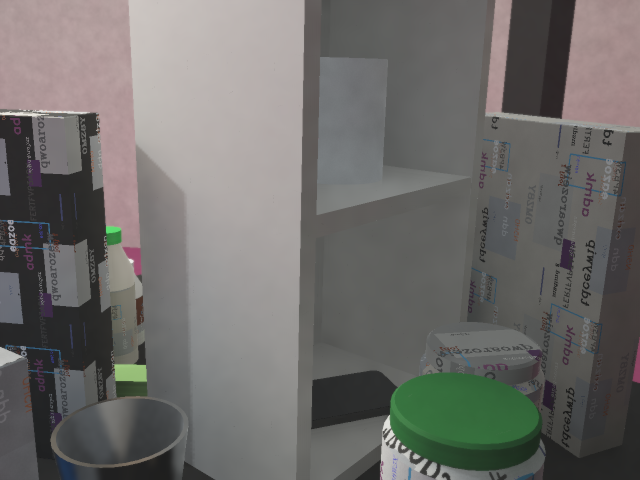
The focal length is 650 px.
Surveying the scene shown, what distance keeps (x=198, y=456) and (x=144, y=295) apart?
13.8cm

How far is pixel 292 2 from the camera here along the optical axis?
38.0 centimetres

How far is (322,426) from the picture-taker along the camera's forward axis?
1.855 feet

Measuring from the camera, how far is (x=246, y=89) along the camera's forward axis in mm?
416

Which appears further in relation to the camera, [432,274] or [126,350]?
[126,350]

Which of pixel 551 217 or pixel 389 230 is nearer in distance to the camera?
pixel 551 217

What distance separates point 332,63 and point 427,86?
12.8 cm

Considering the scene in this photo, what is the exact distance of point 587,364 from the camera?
1.769ft

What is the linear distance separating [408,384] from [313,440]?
0.674 ft

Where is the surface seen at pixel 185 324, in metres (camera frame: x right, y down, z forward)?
(-0.105, 0.066, 0.504)

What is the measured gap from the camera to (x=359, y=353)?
0.710 metres

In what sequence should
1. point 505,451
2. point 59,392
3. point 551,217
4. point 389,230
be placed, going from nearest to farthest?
1. point 505,451
2. point 59,392
3. point 551,217
4. point 389,230

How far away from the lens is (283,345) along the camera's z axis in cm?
43.8

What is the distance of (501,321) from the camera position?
632 millimetres

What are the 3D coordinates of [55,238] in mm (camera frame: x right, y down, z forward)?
(-198, -1, 485)

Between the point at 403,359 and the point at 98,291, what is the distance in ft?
1.035

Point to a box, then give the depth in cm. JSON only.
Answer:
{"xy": [564, 263], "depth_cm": 55.2}

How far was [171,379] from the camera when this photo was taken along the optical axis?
1.738ft
